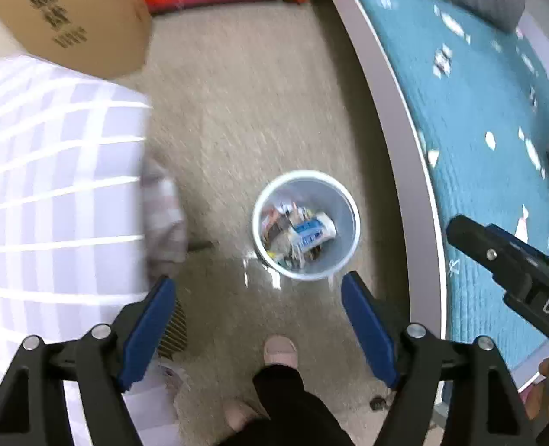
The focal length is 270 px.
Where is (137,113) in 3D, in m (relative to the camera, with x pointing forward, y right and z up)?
(0.151, -0.092, 0.073)

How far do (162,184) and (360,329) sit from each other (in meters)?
0.188

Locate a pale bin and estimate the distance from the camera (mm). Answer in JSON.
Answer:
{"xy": [306, 231], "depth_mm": 748}

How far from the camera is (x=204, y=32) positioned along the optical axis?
95.3 cm

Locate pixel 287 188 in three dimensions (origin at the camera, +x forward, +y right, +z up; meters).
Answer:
(0.665, 0.032, 0.085)

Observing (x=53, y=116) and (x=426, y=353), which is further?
(x=53, y=116)

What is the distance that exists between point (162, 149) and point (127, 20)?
0.555 m

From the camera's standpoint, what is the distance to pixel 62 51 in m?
0.625

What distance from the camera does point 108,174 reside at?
0.438 feet

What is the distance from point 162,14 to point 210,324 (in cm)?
144.6

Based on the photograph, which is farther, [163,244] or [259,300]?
[259,300]

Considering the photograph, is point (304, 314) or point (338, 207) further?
point (304, 314)

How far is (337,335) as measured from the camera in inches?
31.77

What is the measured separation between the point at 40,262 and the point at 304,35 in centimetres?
126.2

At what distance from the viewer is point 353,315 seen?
10.5 centimetres

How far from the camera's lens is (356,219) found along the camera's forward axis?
59.7 centimetres

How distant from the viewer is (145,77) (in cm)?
89.9

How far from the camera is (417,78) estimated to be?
1.613 feet
